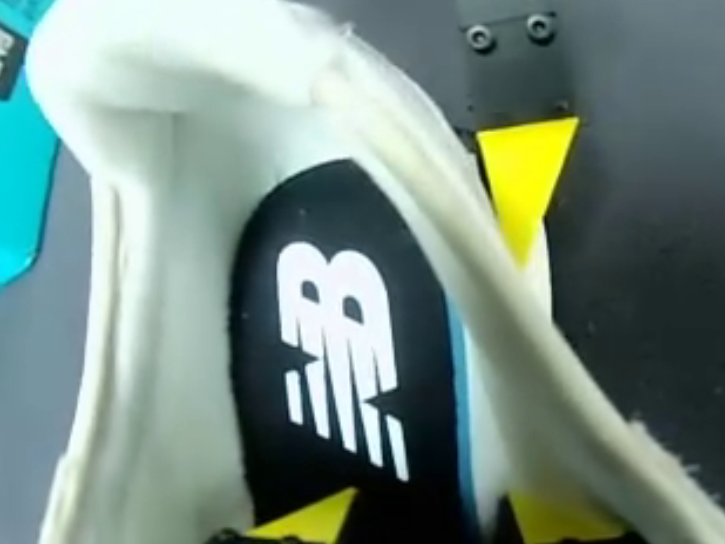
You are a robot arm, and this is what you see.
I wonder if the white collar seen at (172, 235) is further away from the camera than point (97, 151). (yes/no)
yes

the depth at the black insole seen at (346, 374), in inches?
4.4 in

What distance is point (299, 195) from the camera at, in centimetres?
11.8 cm

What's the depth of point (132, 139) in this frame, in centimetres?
8.2 cm

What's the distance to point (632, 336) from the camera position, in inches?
4.7 in

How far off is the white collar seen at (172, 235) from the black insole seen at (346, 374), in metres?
0.050 m

